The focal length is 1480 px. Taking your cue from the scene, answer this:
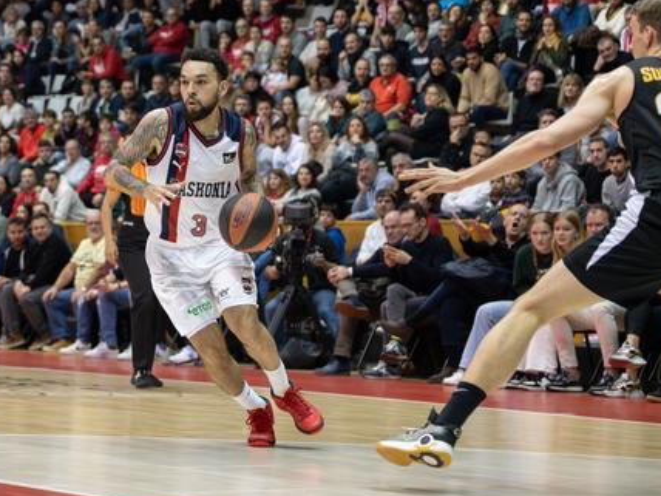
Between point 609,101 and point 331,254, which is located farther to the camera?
point 331,254

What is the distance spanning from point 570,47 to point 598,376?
13.0 ft

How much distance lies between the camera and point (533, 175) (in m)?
12.8

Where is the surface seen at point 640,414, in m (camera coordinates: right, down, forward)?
(1.90, 1.03, 9.42)

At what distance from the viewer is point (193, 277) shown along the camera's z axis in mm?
7086

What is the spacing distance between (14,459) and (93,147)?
40.2 feet

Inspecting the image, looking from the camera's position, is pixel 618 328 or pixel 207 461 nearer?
pixel 207 461

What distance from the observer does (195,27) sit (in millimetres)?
19219

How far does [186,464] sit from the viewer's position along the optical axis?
5808mm

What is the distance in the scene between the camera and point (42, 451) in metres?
6.01

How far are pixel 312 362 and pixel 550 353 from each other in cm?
239

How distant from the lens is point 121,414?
8.05 m

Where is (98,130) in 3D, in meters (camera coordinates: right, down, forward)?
(-2.83, -1.43, 17.89)

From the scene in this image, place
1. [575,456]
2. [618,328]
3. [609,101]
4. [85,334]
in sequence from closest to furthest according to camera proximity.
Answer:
[609,101] → [575,456] → [618,328] → [85,334]

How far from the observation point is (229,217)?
6.93 m

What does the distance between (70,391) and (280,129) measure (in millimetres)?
5748

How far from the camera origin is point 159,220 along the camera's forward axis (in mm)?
7153

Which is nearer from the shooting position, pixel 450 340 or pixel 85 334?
pixel 450 340

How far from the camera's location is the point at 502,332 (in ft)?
17.7

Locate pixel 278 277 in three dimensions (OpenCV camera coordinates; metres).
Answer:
(-0.45, 0.26, 13.00)

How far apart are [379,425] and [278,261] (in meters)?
4.97

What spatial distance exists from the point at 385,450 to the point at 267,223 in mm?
1957

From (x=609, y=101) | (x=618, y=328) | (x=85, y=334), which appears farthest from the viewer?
(x=85, y=334)
